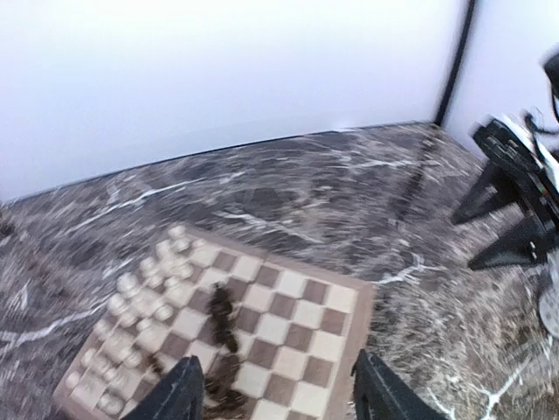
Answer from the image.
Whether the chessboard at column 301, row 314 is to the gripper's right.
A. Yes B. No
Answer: A
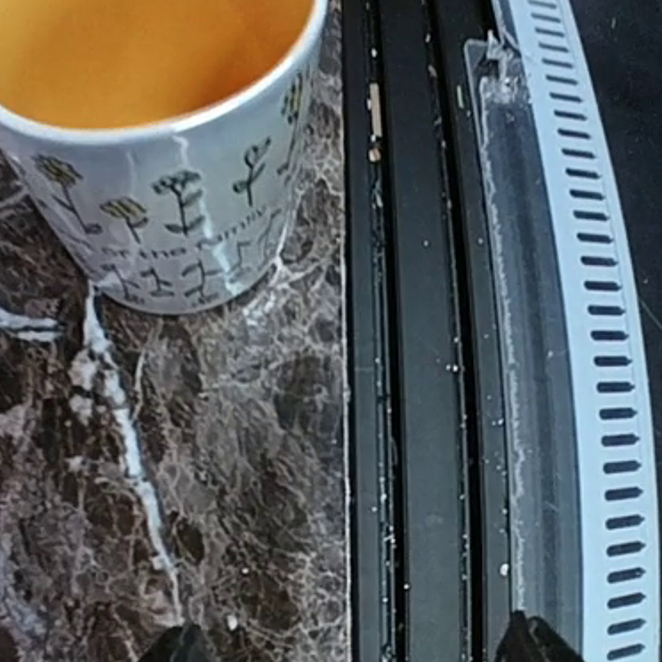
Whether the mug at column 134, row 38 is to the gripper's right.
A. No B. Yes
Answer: A
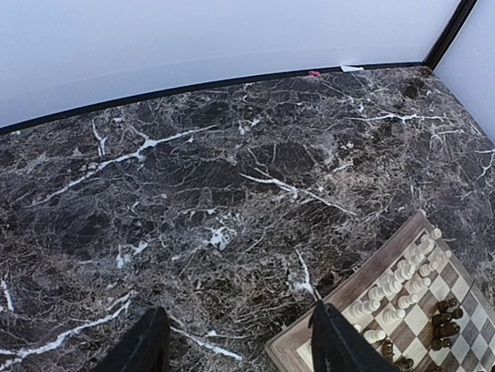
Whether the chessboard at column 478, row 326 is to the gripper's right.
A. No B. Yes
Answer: B
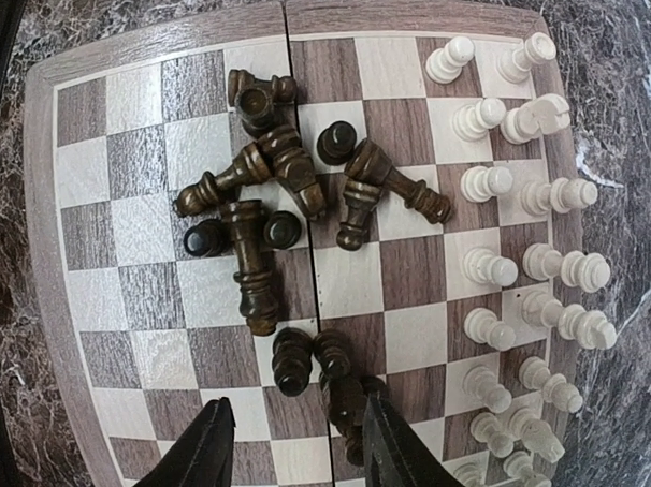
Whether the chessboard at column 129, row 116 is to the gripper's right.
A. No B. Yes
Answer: A
